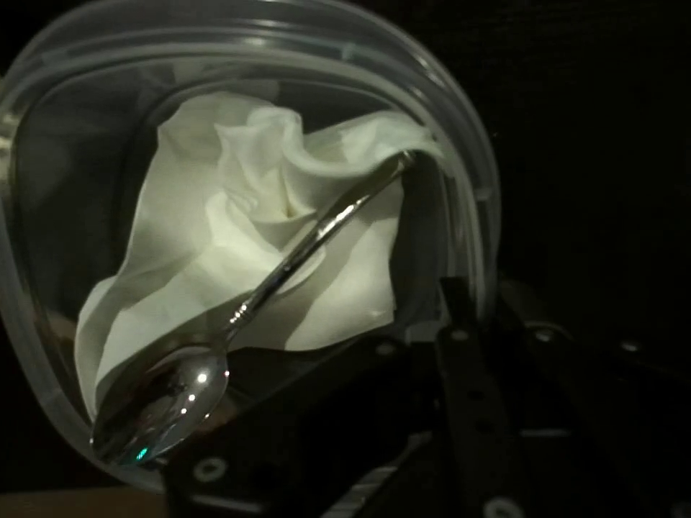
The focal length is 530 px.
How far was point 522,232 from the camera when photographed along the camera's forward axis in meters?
0.31

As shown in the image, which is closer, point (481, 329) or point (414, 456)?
point (414, 456)

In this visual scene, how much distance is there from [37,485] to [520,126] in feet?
1.54

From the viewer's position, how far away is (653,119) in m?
0.28

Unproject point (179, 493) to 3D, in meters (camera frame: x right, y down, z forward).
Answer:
(-0.025, 0.036, 0.081)

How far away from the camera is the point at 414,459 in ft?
0.30

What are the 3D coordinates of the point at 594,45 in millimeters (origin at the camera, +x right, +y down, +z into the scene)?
(125, -107, 261)

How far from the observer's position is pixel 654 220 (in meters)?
0.30

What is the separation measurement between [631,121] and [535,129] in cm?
5.1

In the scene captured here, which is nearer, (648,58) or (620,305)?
(648,58)

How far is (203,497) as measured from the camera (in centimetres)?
8.1

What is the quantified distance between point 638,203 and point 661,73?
0.236ft

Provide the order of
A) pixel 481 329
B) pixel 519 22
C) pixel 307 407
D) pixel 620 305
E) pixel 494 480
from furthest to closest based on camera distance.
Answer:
pixel 620 305, pixel 519 22, pixel 481 329, pixel 307 407, pixel 494 480

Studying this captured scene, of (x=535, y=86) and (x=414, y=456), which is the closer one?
(x=414, y=456)

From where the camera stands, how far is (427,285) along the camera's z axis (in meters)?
0.19

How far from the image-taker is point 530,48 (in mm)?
264

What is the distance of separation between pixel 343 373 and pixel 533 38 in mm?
223

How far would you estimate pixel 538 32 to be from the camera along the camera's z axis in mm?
260

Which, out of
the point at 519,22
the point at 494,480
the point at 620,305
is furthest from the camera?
the point at 620,305

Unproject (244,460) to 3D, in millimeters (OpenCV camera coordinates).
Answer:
(-17, 33, 88)

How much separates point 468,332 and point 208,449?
0.07 m

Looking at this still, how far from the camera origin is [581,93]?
0.27 metres

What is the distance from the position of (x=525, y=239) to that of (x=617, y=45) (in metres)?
0.11
